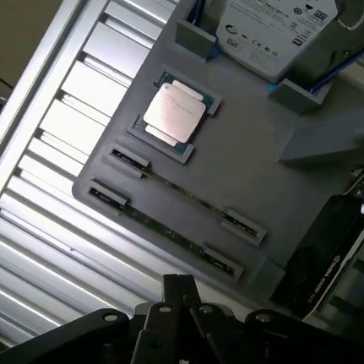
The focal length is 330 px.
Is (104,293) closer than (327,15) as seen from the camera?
No

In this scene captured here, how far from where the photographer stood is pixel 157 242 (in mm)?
291

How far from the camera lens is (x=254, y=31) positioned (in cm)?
23.8

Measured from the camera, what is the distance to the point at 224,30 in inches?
10.05

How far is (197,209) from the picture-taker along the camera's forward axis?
29.2 centimetres

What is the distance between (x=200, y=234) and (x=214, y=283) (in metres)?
0.05

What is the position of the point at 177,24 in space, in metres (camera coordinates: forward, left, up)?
(0.256, 0.004, 0.121)

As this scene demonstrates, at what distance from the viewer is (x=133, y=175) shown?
0.29 metres

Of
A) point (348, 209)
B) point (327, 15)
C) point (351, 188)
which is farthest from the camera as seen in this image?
point (351, 188)

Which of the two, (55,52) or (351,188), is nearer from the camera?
(351,188)

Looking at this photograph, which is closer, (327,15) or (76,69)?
(327,15)

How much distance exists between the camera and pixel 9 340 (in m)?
0.29

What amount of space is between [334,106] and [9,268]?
1.068 ft

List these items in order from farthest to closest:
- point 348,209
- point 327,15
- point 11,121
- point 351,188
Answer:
1. point 11,121
2. point 351,188
3. point 348,209
4. point 327,15

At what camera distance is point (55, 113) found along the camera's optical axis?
0.29m

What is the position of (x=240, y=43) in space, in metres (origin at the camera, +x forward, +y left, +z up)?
(0.260, -0.044, 0.105)

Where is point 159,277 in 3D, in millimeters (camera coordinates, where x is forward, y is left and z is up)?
(299, 21, -87)

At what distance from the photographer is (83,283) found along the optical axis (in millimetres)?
295

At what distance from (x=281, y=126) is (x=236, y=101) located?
0.04 meters

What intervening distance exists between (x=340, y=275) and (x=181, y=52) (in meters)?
0.21

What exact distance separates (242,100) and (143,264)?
0.17 meters

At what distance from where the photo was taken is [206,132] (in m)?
0.29

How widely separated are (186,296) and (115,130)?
7.59 inches
